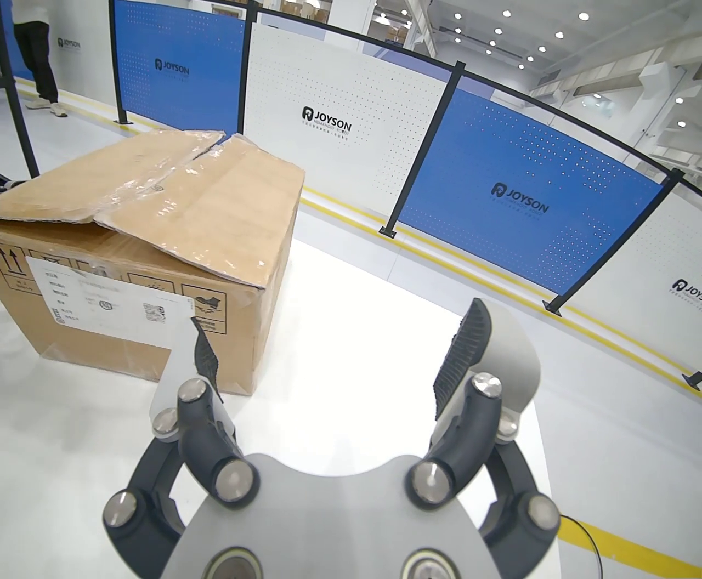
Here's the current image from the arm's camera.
### How far off is the box at [163, 218] from whoever took this picture?
1: 20.7 cm 2: 45.3 cm
1: 20.7 cm

### Tell me which of the point at [250, 520] and the point at [231, 54] sits nearer to the lens.
1: the point at [231, 54] 2: the point at [250, 520]
2: the point at [250, 520]

### If I'm looking through this camera, how far away is the point at [512, 247]?
1: 339.4 cm 2: 204.5 cm
2: 204.5 cm

